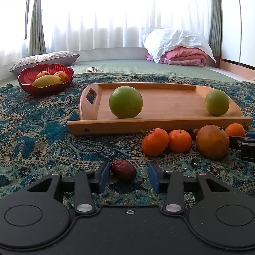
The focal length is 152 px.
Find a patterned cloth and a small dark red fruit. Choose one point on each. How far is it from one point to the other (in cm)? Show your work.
Patterned cloth: at (29, 131), depth ≈ 23.2 cm
Small dark red fruit: at (123, 169), depth ≈ 14.9 cm
Gap in the image plane ≈ 17.9 cm
Depth gap = 23.2 - 14.9 = 8.3 cm
Distance = √(gap in the image plane² + depth gap²) = √(17.9² + 8.3²) = 19.7 cm
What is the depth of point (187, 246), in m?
0.037
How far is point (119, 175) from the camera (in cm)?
14.9
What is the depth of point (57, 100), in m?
0.374
